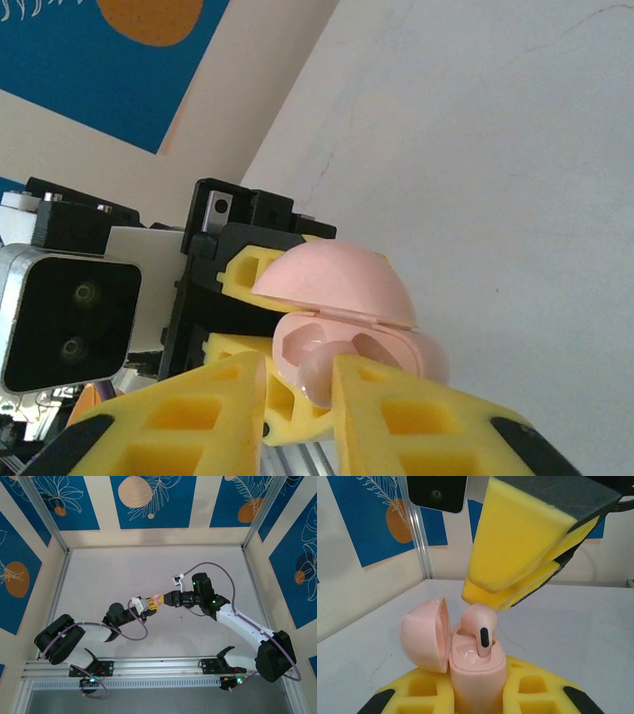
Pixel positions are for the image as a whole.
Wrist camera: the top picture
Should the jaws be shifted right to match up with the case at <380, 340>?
yes
